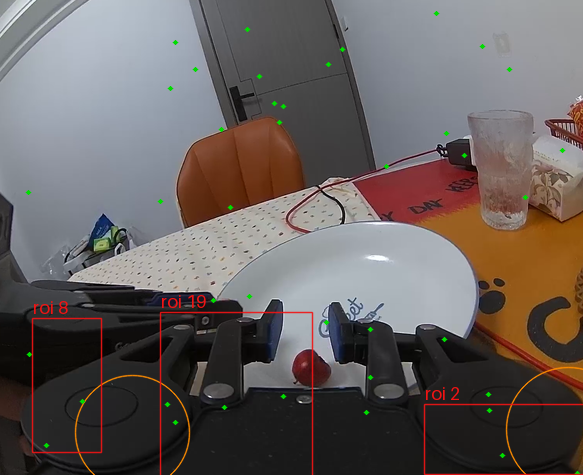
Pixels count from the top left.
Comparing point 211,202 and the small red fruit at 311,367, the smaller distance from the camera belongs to the small red fruit at 311,367.
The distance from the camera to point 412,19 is 778 millimeters.
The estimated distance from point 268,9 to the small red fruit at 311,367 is 2037 millimeters.
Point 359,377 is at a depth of 172 millimeters.
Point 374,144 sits 1805 millimeters from the camera.
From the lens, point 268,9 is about 1458 millimeters away.
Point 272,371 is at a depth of 196 millimeters.
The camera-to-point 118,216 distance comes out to 1955 millimeters.
